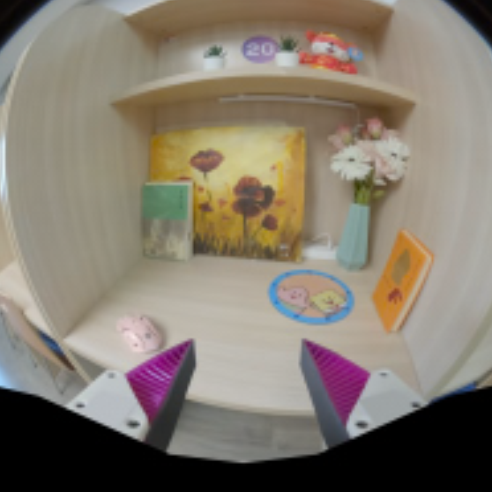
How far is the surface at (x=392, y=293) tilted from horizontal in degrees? 84 deg
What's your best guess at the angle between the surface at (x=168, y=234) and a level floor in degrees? 77 deg
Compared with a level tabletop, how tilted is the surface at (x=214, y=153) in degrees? 78 deg
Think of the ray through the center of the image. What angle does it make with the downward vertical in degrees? 64 deg
